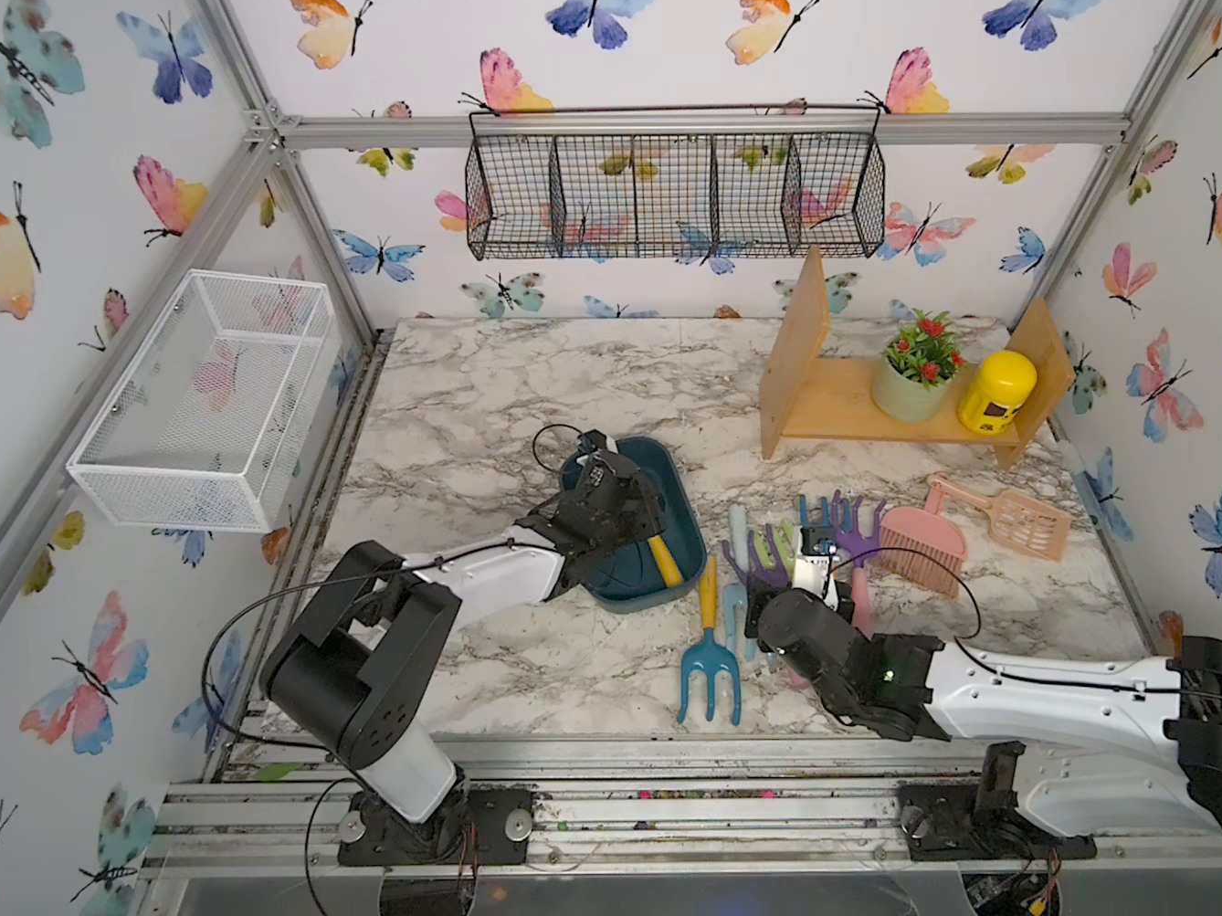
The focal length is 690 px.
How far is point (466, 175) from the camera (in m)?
0.903
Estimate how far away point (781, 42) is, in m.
0.896
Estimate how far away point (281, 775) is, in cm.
81.0
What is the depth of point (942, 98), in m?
0.953
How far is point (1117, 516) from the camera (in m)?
1.024
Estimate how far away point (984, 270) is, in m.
1.176
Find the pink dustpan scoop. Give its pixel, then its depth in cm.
(1043, 531), 98.2 cm
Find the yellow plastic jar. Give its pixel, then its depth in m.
(1006, 380), 0.923 m
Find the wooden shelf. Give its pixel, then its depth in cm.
(805, 395), 104.7 cm
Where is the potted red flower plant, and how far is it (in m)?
(919, 366), 0.921 m
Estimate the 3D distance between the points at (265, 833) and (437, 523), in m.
0.399
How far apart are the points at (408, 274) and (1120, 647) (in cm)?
119.1
